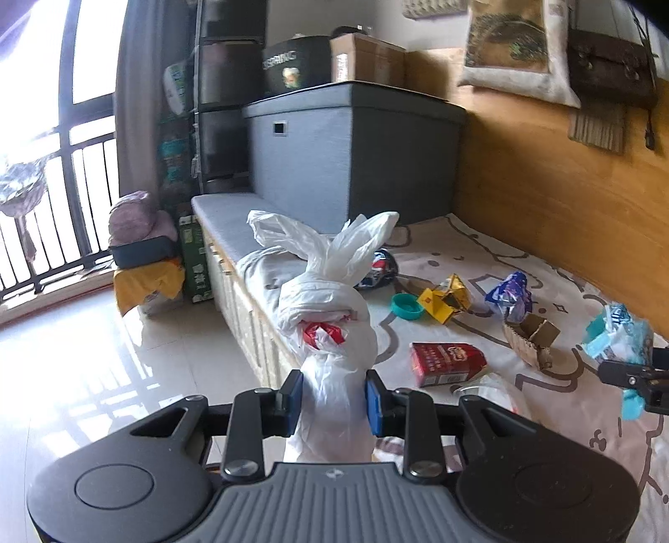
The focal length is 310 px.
- Could you check which is nearer to the camera, the glossy tile floor at <84, 368> or the surface at <497, 251>?
- The surface at <497, 251>
- which one is more distant the surface at <184, 135> or the surface at <496, 283>
- The surface at <184, 135>
- Depth estimate for the surface at <577, 404>, please. [cm] Round it.
- About 29 cm
- camera to the surface at <501, 296> distance pls
[cm] Round it.
- About 43 cm
